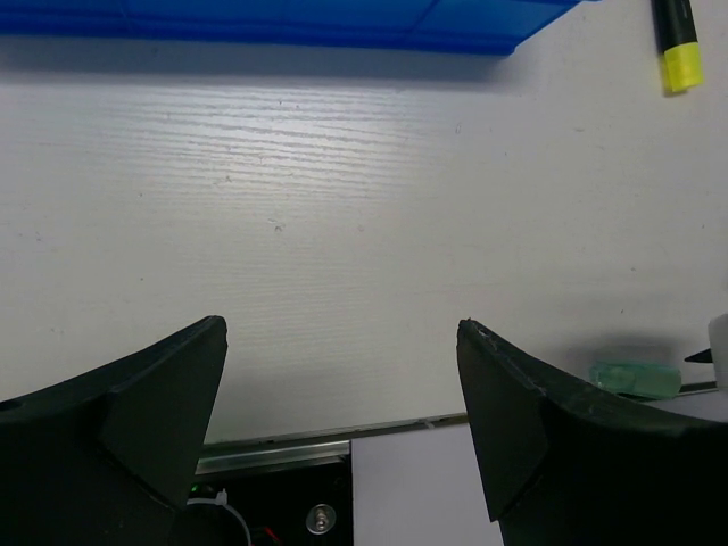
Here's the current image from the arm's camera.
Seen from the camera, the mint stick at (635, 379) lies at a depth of 34.8 cm.
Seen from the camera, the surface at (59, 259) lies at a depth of 24.9 cm.
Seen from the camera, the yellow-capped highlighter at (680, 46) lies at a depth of 34.2 cm.
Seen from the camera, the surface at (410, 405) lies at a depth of 31.3 cm.
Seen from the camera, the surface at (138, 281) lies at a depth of 26.1 cm.
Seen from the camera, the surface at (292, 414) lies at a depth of 29.0 cm.
